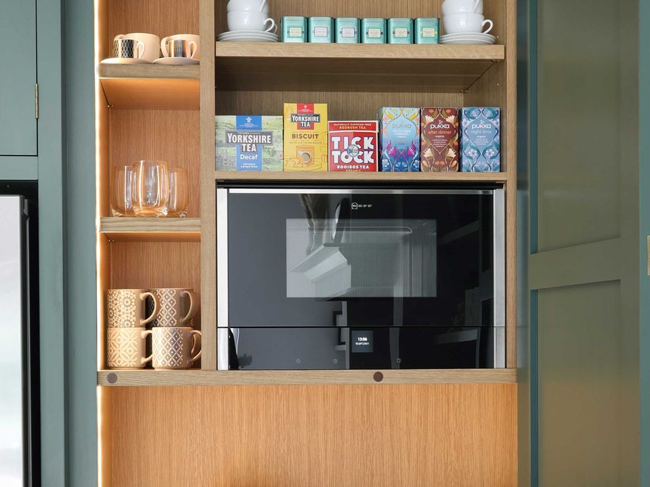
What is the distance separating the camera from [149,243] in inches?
72.3

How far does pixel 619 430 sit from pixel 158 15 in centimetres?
146

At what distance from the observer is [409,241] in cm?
156

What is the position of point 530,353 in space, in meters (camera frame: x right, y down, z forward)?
(0.42, 0.23, 1.49)

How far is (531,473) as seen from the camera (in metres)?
1.52

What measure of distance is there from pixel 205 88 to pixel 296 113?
8.1 inches

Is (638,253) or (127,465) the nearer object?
(638,253)

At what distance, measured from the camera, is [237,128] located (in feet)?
5.14

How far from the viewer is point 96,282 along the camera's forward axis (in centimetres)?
150

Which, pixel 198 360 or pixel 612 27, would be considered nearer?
pixel 612 27

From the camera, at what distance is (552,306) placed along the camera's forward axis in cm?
139

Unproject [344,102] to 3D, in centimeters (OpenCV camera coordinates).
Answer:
(5, -37, 186)

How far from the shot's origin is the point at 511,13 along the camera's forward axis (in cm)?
160

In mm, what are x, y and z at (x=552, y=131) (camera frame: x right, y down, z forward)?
(432, -212, 1375)

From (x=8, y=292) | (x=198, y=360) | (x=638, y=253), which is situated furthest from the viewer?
(x=198, y=360)

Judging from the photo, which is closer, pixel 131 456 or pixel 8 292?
pixel 8 292

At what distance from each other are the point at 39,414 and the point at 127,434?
396mm

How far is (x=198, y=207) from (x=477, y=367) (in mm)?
810

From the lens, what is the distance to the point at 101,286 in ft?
5.19

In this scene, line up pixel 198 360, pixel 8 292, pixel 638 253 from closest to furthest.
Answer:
1. pixel 638 253
2. pixel 8 292
3. pixel 198 360

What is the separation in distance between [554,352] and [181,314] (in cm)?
81

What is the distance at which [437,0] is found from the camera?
6.19 ft

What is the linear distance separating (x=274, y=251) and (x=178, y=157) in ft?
1.59
